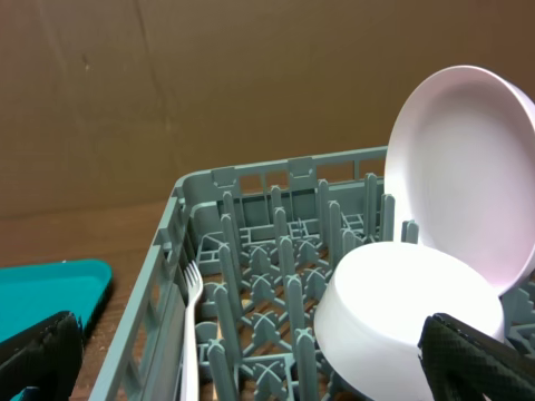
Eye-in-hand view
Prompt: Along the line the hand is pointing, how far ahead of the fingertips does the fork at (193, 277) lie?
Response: 23 cm.

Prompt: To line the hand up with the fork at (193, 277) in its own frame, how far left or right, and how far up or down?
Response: 6 cm to the left, 15 cm down.

